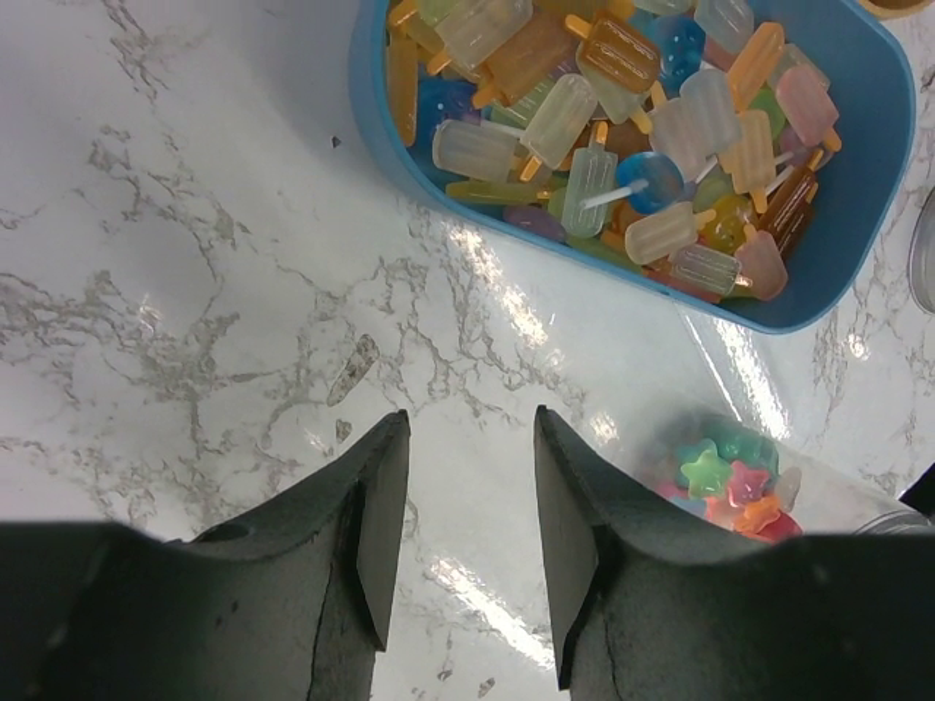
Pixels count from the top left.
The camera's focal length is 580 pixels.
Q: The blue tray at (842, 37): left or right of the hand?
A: Right.
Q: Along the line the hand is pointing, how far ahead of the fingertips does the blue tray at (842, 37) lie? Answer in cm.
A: About 11.4 cm.
